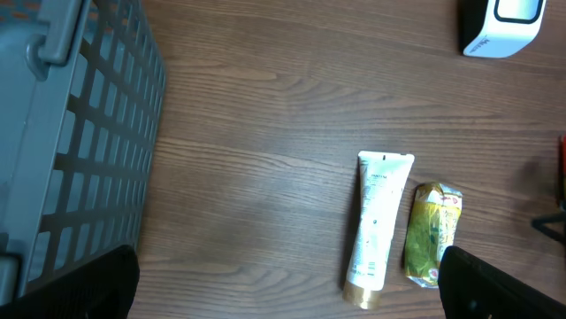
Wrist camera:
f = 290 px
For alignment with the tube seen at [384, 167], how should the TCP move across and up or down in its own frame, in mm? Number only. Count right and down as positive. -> [137, 111]
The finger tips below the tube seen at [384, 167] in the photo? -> yes
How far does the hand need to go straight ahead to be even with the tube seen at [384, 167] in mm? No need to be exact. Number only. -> 282
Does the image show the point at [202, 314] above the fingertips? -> no
